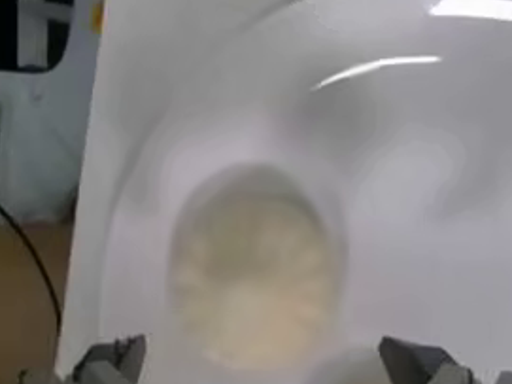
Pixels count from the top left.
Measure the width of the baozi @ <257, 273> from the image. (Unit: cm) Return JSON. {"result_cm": 8.5}
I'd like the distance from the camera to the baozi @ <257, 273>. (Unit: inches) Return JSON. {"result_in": 12.2}
